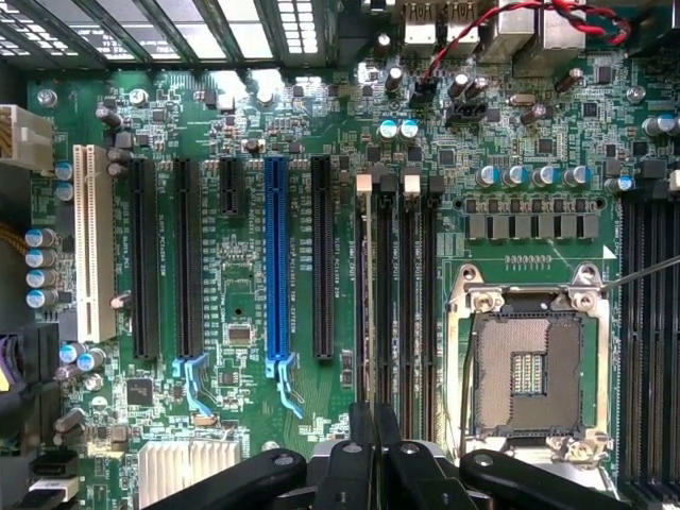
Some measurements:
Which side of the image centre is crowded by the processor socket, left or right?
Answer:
right
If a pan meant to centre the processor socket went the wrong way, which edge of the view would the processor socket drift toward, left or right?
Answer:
right
